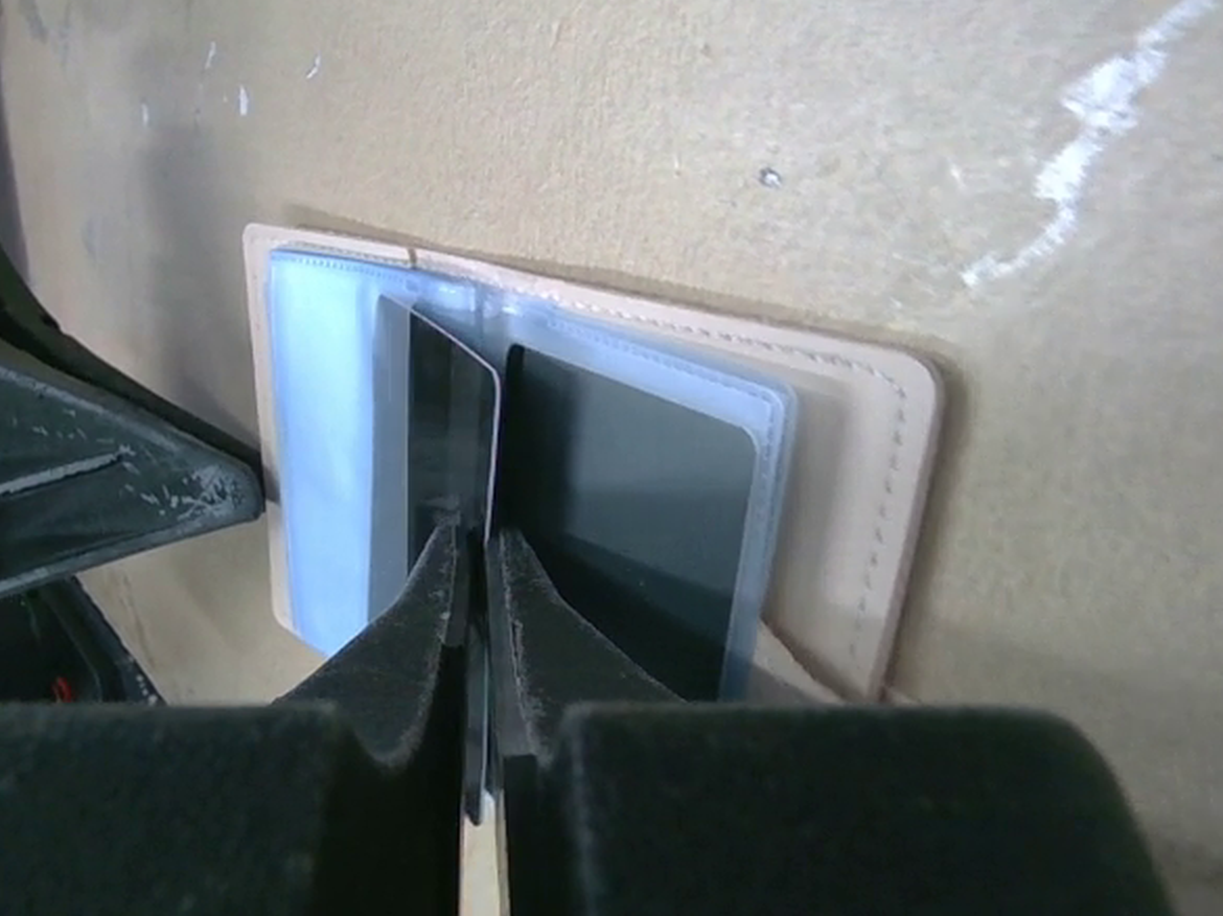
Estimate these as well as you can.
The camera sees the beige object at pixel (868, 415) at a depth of 11 cm.
